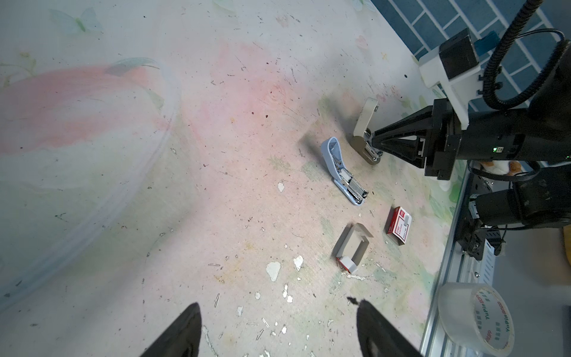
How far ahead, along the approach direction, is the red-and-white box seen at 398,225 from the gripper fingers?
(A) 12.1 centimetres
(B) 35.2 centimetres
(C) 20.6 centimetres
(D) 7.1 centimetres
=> C
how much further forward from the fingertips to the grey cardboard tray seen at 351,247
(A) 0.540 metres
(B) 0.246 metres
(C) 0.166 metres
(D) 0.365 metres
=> C
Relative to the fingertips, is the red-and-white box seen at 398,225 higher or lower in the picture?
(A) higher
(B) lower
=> A
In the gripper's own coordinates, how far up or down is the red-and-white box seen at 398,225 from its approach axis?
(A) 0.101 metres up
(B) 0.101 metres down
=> B
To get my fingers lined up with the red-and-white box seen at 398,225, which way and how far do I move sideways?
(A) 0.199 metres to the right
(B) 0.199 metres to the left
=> A
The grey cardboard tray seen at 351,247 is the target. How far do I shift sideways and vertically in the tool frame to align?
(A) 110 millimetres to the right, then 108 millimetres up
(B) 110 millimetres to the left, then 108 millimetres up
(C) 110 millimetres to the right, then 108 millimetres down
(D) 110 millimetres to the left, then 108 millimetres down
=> C
